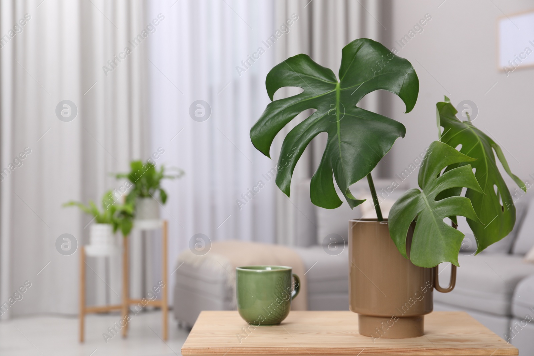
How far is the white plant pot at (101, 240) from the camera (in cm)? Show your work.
Endpoints: (100, 223), (100, 257)
Actual size ≈ 9.7 cm
Apparent size = 257 − 223 = 34 px
Focal length ≈ 1260 px
Depth = focal length × actual size / apparent size = 1260 × 9.7 / 34 = 359.5 cm
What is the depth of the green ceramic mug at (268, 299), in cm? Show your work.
Endpoints: (236, 291), (299, 291)
Actual size ≈ 9.9 cm
Apparent size = 299 − 236 = 63 px
Depth = focal length × actual size / apparent size = 1260 × 9.9 / 63 = 198.0 cm
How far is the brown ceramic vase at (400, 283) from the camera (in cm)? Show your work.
Endpoints: (385, 219), (385, 338)
Actual size ≈ 18.0 cm
Apparent size = 338 − 219 = 119 px
Depth = focal length × actual size / apparent size = 1260 × 18.0 / 119 = 190.6 cm
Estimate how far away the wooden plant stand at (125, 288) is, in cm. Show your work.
Endpoints: (164, 219), (164, 340)
Actual size ≈ 36.7 cm
Apparent size = 340 − 219 = 121 px
Depth = focal length × actual size / apparent size = 1260 × 36.7 / 121 = 382.2 cm
